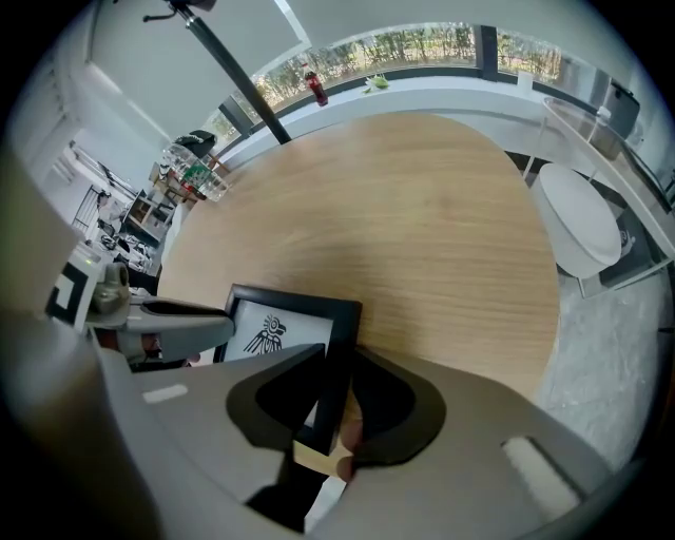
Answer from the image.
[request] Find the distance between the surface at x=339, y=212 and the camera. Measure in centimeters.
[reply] 16
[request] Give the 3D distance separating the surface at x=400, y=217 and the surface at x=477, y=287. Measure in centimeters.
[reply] 8
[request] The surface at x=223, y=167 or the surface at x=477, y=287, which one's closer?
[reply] surface at x=477, y=287
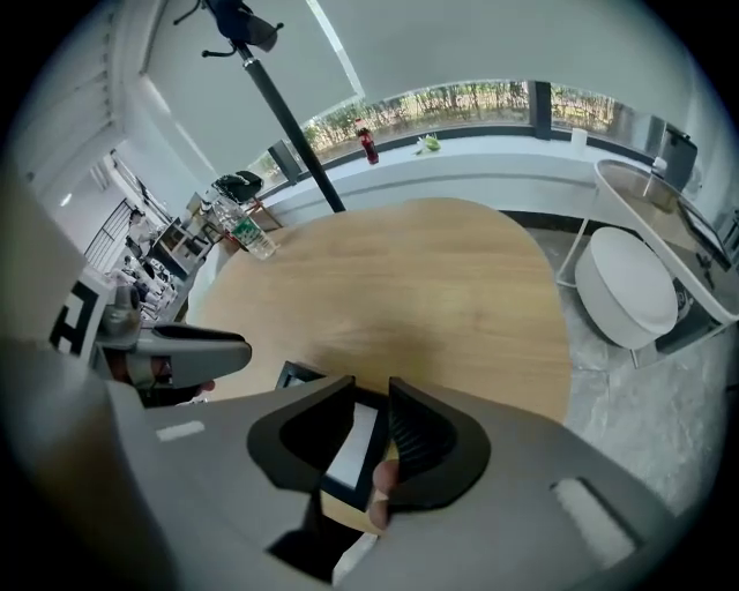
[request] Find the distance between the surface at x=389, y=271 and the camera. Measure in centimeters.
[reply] 23
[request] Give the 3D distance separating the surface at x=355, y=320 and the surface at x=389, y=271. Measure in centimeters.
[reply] 8
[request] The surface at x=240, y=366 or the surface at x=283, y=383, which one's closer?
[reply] surface at x=240, y=366
